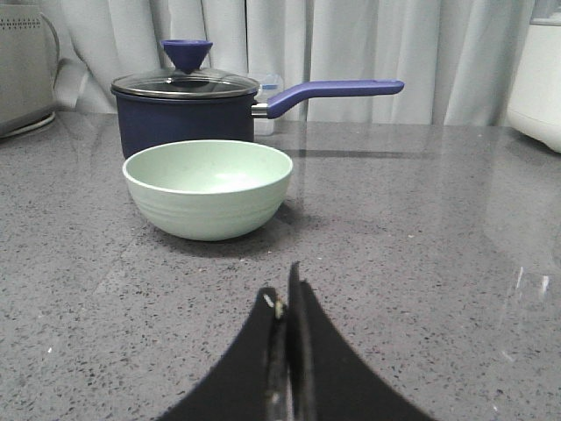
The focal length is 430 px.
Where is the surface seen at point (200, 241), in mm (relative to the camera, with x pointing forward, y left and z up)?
(342, 61, -33)

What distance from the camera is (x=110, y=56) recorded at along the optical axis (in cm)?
73.6

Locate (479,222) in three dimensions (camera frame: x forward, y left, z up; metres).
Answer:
(0.387, -0.180, -0.020)

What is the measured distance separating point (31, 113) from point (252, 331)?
0.664 metres

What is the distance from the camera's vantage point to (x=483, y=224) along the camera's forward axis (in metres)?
0.384

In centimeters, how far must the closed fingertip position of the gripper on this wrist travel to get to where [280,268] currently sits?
19.2

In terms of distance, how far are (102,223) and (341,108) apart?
0.485 m

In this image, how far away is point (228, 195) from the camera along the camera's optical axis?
291 millimetres

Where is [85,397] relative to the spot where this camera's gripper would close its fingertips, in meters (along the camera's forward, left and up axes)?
(0.086, 0.092, -0.060)

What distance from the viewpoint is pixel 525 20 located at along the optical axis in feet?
2.193

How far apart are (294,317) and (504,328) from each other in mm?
211

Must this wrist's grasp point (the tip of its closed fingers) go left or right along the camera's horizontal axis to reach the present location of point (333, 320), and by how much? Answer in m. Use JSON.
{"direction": "right", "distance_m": 0.030}

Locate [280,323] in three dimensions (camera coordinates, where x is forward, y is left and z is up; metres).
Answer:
(0.093, 0.000, -0.026)

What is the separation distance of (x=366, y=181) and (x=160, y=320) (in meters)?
0.296

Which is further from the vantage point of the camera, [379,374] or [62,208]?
[62,208]

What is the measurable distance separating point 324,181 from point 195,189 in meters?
0.147

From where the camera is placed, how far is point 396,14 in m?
0.675

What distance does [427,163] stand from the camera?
542 millimetres

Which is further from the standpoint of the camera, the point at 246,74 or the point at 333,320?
the point at 246,74

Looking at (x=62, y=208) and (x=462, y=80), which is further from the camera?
(x=462, y=80)

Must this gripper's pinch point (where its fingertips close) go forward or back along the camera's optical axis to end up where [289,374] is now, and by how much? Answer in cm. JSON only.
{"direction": "back", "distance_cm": 1.8}

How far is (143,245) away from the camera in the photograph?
13.21 inches

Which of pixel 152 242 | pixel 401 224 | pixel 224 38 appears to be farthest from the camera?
pixel 224 38

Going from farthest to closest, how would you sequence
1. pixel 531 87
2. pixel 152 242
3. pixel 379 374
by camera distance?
pixel 531 87, pixel 152 242, pixel 379 374

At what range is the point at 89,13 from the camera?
2.324 ft

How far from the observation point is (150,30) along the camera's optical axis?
69.1 cm

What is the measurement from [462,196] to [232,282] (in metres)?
0.272
